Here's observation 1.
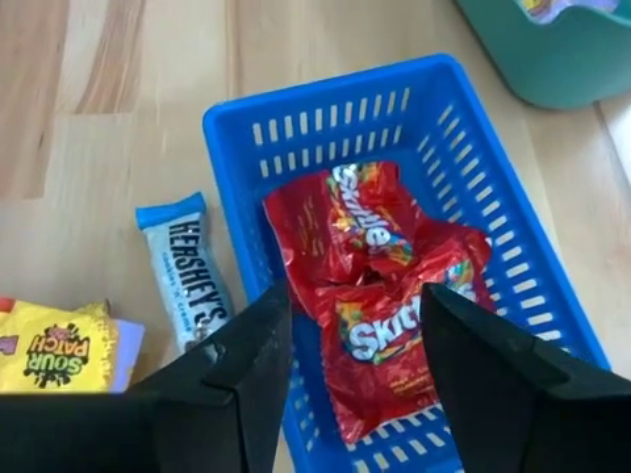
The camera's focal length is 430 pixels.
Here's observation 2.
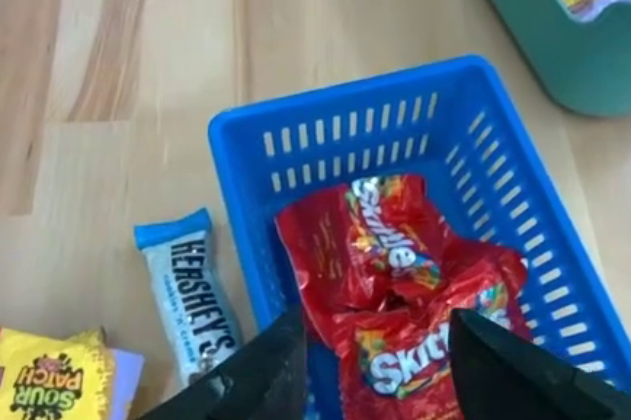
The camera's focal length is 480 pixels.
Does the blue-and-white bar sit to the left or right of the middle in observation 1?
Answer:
left
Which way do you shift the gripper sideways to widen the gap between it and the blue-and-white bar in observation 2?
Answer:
right
